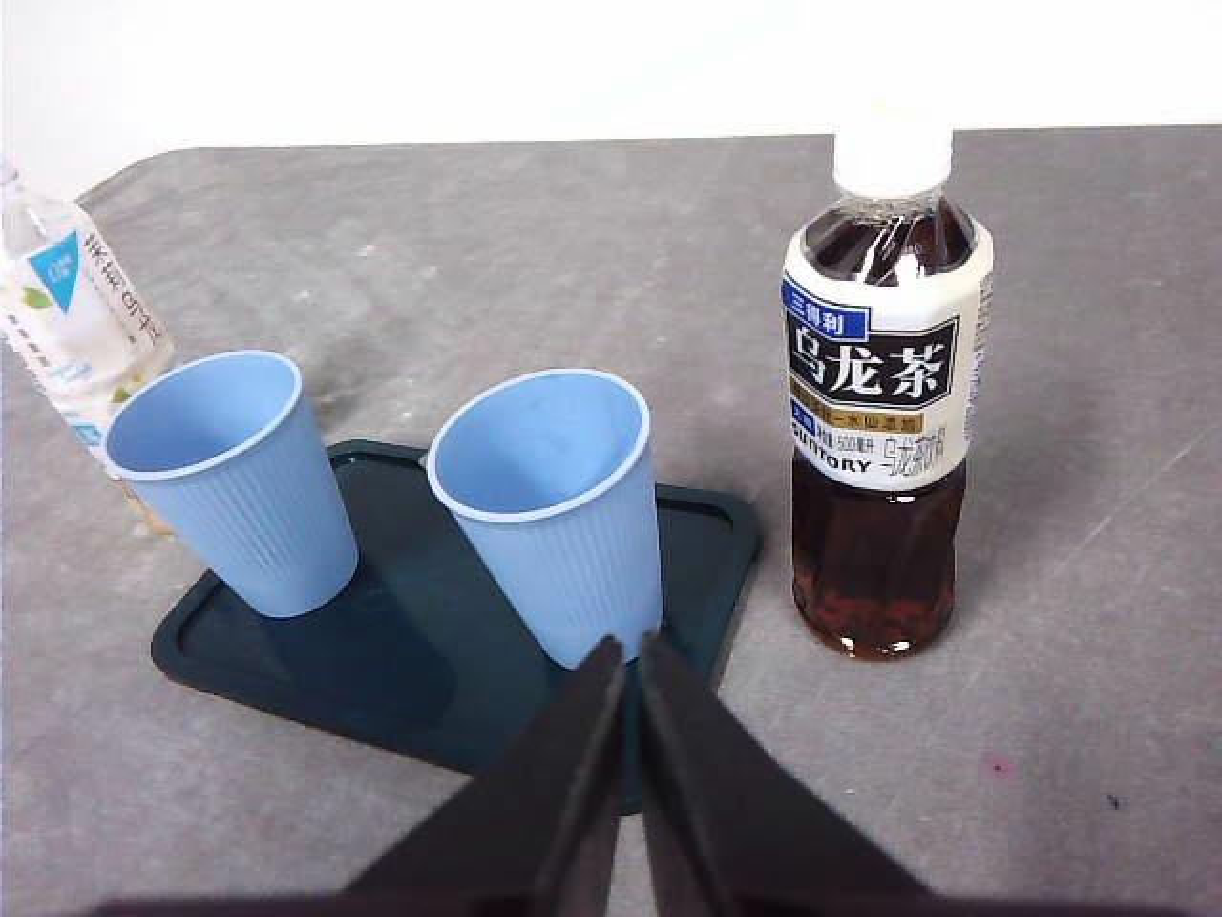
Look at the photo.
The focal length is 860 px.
Question: Am I right that the dark tea bottle @ (886, 402) is wider than 10 centimeters? Format: JSON
Answer: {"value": false}

Question: which of the dark tea bottle @ (886, 402) and the dark tray @ (270, 658) does the camera see from farther away
Format: JSON
Answer: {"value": "dark tray"}

Question: Which is the closer of the two, the pale jasmine tea bottle @ (71, 304) or the grey desk @ (1068, 631)? Format: JSON
Answer: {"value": "grey desk"}

